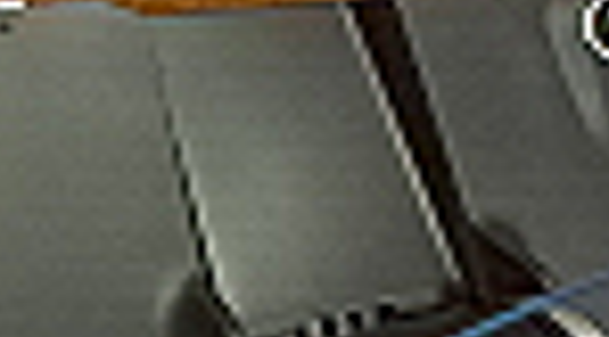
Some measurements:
**Question:** How far is the spot at pixel [349, 324] from the spot at pixel [300, 324], in millimeters? A rough figure will do.
**Answer:** 35 mm

**Question:** Tell which is farther away: the spot at pixel [489, 275] or the spot at pixel [209, 332].
**Answer:** the spot at pixel [489, 275]

**Question:** what is distance of the spot at pixel [357, 316] to the camera
Answer in millimeters. A rough figure will do.
**Answer:** 497 mm

